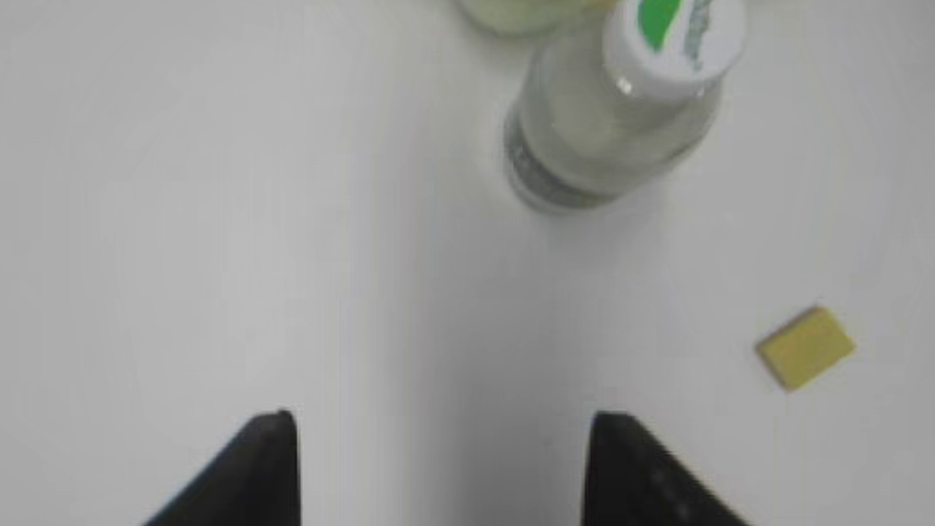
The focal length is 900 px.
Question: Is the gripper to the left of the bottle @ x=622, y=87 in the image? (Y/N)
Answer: Y.

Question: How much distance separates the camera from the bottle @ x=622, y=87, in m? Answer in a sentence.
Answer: The distance from the camera to the bottle @ x=622, y=87 is 0.238 m.

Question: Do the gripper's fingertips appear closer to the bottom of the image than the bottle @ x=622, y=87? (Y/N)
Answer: Y.

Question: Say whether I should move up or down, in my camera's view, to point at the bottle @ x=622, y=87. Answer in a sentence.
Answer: To face the bottle @ x=622, y=87 head-on, the arm should shift in its camera frame up.

